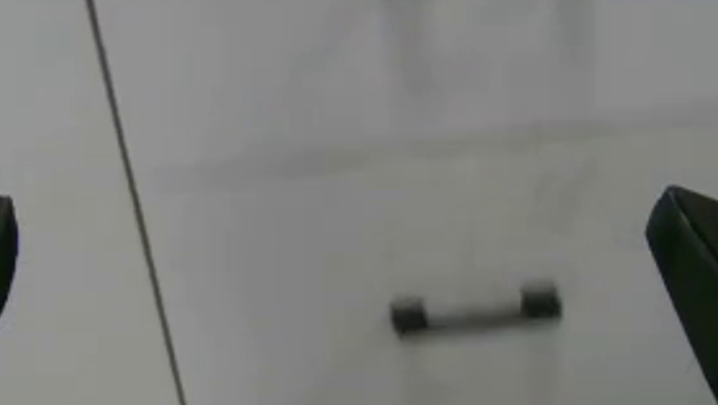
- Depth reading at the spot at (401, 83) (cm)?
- 43.1 cm
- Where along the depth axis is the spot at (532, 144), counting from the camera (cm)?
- 46.0 cm
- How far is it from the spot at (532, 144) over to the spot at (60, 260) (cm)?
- 26.2 cm
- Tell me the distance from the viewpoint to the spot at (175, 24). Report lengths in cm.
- 39.7 cm
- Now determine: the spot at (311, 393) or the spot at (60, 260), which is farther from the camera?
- the spot at (311, 393)
